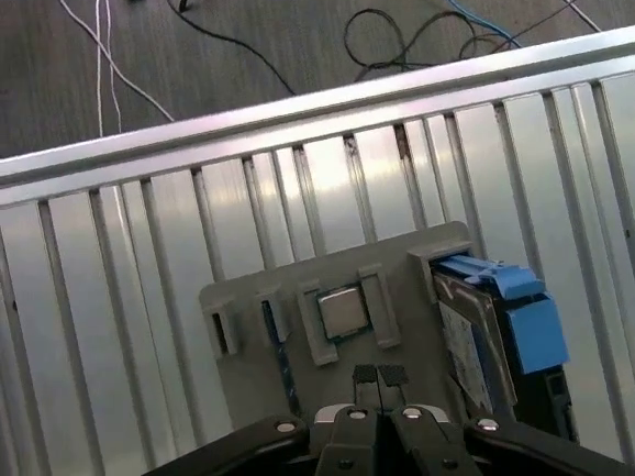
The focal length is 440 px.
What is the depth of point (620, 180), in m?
0.341
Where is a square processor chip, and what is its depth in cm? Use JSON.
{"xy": [337, 309], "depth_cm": 31.4}
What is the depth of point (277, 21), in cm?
119.3
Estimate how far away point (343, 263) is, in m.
0.325
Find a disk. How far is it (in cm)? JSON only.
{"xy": [483, 340], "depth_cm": 20.3}
